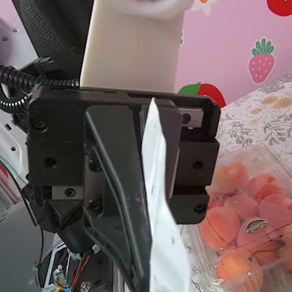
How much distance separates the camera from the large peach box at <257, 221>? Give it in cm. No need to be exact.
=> 31 cm
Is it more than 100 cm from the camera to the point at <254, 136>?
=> no
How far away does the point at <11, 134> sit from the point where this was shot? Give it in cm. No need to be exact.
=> 40 cm
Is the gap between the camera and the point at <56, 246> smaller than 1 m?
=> yes
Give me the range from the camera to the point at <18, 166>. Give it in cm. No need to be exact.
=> 41 cm
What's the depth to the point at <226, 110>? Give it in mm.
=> 686 mm
